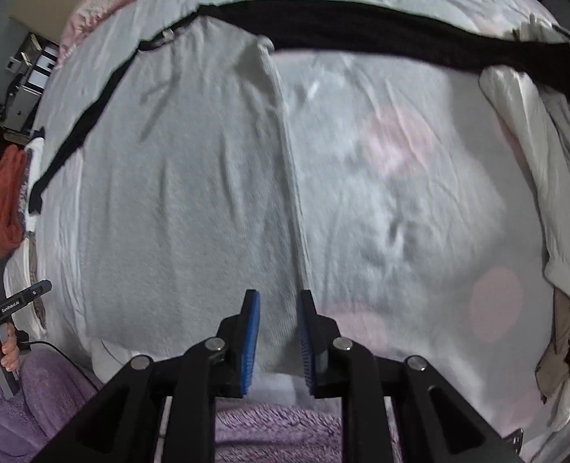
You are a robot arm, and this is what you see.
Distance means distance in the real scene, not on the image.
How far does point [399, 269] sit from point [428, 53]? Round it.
0.24 metres.

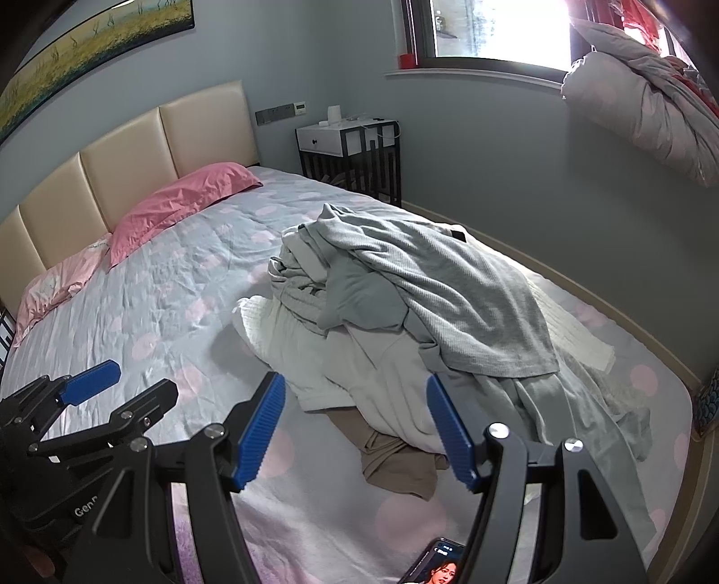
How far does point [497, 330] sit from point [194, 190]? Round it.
1.11 metres.

